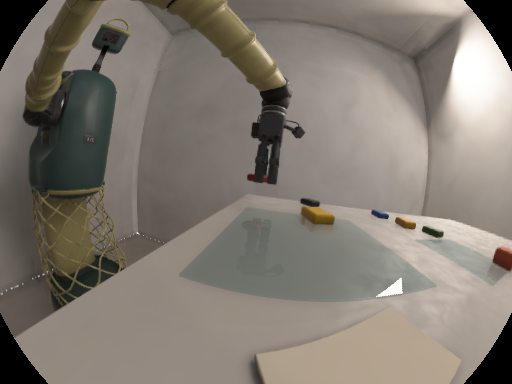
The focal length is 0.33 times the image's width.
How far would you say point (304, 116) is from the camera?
50.01 inches

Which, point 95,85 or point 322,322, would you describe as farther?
point 95,85

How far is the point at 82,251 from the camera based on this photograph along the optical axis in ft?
1.696

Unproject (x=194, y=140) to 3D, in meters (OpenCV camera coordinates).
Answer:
(-0.550, -0.461, 1.410)

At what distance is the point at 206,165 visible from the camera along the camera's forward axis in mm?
1416

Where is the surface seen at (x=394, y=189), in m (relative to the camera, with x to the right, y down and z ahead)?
(1.280, -0.023, 1.212)

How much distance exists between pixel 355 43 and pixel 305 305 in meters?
2.186

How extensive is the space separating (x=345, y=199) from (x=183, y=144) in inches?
59.29

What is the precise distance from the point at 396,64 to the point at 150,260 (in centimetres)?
239.8

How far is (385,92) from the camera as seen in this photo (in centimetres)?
112.2

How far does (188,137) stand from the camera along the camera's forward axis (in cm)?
141.5

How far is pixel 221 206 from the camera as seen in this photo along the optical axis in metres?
1.433

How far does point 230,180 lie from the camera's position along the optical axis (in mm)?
1401

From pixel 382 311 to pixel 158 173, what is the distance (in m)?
1.785

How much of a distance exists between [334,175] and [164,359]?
1434mm

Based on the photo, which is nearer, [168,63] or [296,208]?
[296,208]

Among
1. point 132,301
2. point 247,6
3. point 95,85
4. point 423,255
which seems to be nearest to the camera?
point 132,301

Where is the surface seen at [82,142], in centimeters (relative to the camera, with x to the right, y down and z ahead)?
(-59.5, -17.0, 34.8)

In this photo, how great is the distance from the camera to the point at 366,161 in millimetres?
1233

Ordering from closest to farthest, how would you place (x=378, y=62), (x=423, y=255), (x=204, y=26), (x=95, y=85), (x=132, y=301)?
(x=132, y=301), (x=423, y=255), (x=204, y=26), (x=95, y=85), (x=378, y=62)

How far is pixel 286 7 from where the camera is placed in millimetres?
950

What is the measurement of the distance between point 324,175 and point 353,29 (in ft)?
5.622

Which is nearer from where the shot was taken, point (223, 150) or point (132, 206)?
point (223, 150)
